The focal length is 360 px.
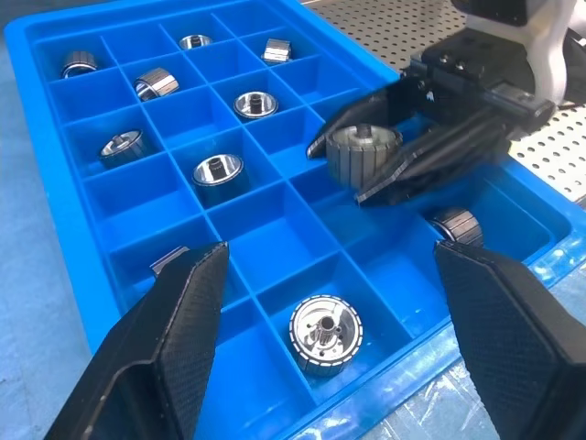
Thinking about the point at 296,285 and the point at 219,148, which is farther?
the point at 219,148

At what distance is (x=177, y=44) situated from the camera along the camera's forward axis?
31.9 centimetres

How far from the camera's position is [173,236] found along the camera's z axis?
193mm

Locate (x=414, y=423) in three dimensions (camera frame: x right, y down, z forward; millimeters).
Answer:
(56, 93, 163)

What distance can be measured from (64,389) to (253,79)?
0.772 ft

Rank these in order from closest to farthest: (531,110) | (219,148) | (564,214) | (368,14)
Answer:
1. (531,110)
2. (564,214)
3. (219,148)
4. (368,14)

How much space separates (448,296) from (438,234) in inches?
4.29

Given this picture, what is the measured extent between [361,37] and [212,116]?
259 mm

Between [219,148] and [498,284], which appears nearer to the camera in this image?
[498,284]

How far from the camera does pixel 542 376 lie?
6.1 centimetres

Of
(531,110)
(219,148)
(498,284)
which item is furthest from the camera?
(219,148)

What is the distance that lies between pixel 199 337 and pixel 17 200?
247 millimetres

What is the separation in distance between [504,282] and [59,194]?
20.2cm

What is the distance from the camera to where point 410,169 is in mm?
154

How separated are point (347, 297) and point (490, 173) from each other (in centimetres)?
11.1

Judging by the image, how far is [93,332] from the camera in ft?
0.46

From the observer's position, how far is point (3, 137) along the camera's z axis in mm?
278

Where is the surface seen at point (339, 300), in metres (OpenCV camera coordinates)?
(0.024, 0.040, 0.182)

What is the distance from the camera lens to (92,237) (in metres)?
0.17

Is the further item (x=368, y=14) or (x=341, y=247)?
(x=368, y=14)

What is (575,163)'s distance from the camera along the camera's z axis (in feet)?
1.00

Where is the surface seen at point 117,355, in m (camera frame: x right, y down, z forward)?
(-0.030, 0.023, 0.060)

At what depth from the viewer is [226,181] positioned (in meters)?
0.23
